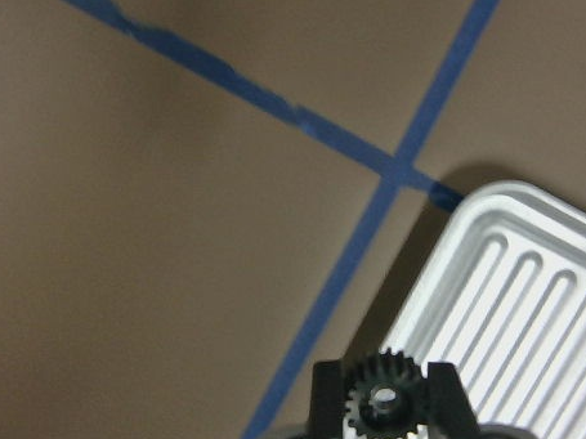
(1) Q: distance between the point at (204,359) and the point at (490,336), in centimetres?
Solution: 13.2
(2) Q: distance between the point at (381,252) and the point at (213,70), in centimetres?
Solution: 10.8
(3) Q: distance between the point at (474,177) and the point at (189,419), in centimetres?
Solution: 17.0
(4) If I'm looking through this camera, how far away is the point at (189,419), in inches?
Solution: 11.2
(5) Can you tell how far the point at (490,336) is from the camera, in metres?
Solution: 0.278
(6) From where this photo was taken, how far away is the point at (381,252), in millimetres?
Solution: 269
